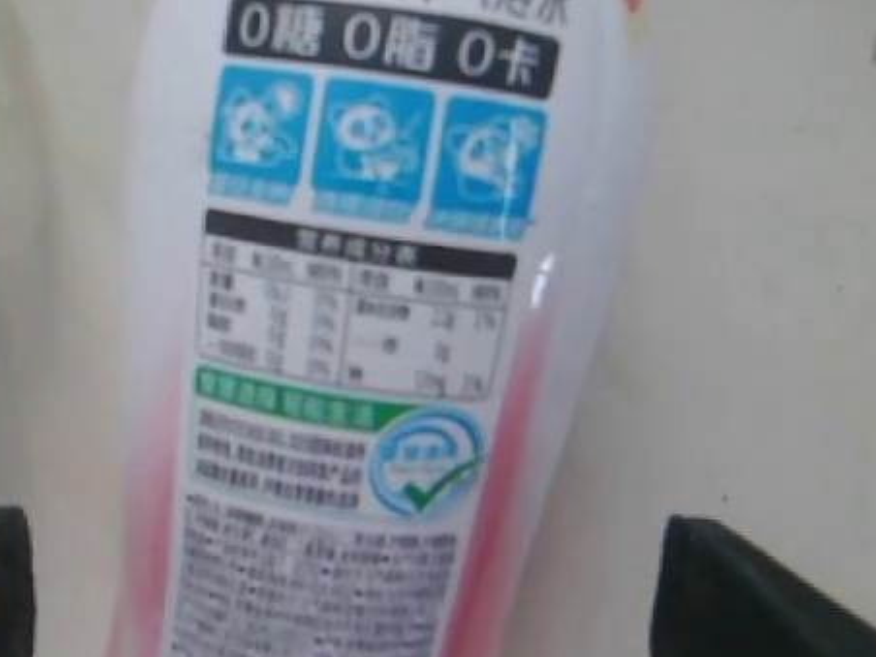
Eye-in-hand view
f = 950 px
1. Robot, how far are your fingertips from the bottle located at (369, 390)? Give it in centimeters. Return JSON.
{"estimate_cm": 3.0}
